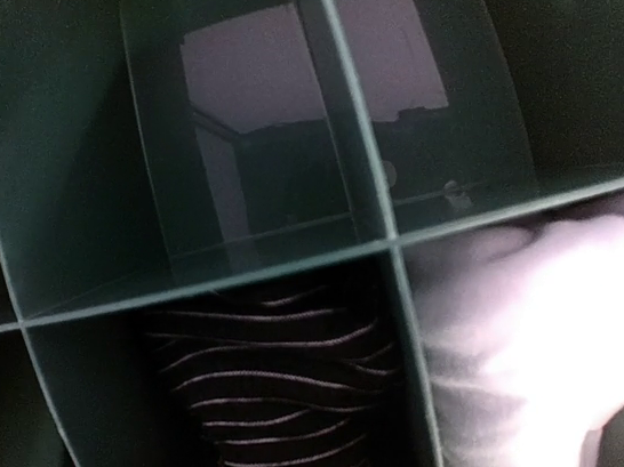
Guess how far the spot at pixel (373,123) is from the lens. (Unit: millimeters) Around 108 millimeters.
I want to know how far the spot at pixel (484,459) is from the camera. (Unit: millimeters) Around 63 millimeters.
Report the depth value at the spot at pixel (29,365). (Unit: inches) Around 4.0 inches.
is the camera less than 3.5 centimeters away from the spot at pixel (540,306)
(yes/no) No.
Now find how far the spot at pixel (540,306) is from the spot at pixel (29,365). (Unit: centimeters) Around 14.3 centimeters.
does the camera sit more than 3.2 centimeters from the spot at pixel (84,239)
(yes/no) Yes.
